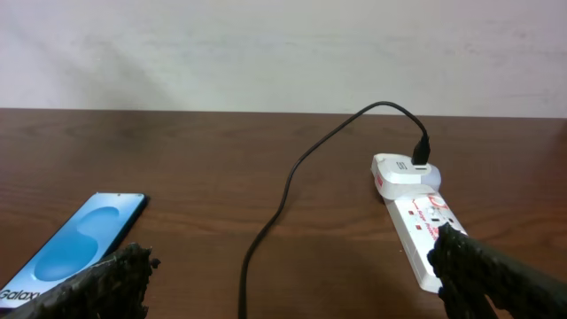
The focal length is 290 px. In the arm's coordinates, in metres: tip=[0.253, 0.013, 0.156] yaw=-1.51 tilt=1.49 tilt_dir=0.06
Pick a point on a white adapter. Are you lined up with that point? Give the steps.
White adapter: at (399, 171)
Going straight down, the gripper lands: below the picture
Error right in the picture ≈ 0.140 m
Error up in the picture ≈ 0.225 m
Picture right, in the arm's axes = (cos(yaw), sin(yaw)) = (cos(-1.51), sin(-1.51)) = (0.061, -0.998)
Picture up, in the arm's axes = (-sin(yaw), cos(yaw)) = (0.998, 0.061)
Move = error right × picture right + error up × picture up = 0.140 × (0.061, -0.998) + 0.225 × (0.998, 0.061) = (0.233, -0.126) m
New position = tip + move = (0.253, 0.013) + (0.233, -0.126) = (0.486, -0.113) m
Length of the move = √(0.233² + (-0.126)²) = 0.265 m
Lined up (within 0.02 m)? 0.265 ≥ 0.02, so no
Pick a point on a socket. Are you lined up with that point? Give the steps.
Socket: at (416, 225)
Going straight down, the gripper lands: below the picture
Error right in the picture ≈ 0.143 m
Error up in the picture ≈ 0.163 m
Picture right, in the arm's axes = (cos(yaw), sin(yaw)) = (cos(-1.51), sin(-1.51)) = (0.061, -0.998)
Picture up, in the arm's axes = (-sin(yaw), cos(yaw)) = (0.998, 0.061)
Move = error right × picture right + error up × picture up = 0.143 × (0.061, -0.998) + 0.163 × (0.998, 0.061) = (0.171, -0.133) m
New position = tip + move = (0.253, 0.013) + (0.171, -0.133) = (0.424, -0.120) m
Length of the move = √(0.171² + (-0.133)²) = 0.217 m
Lined up (within 0.02 m)? 0.217 ≥ 0.02, so no
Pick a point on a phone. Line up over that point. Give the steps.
Phone: at (75, 244)
Going straight down, the gripper lands: below the picture
Error right in the picture ≈ -0.216 m
Error up in the picture ≈ 0.150 m
Picture right, in the arm's axes = (cos(yaw), sin(yaw)) = (cos(-1.51), sin(-1.51)) = (0.061, -0.998)
Picture up, in the arm's axes = (-sin(yaw), cos(yaw)) = (0.998, 0.061)
Move = error right × picture right + error up × picture up = -0.216 × (0.061, -0.998) + 0.150 × (0.998, 0.061) = (0.137, 0.225) m
New position = tip + move = (0.253, 0.013) + (0.137, 0.225) = (0.390, 0.238) m
Length of the move = √(0.137² + 0.225²) = 0.263 m
Lined up before the move (within 0.02 m)? 0.263 ≥ 0.02, so no
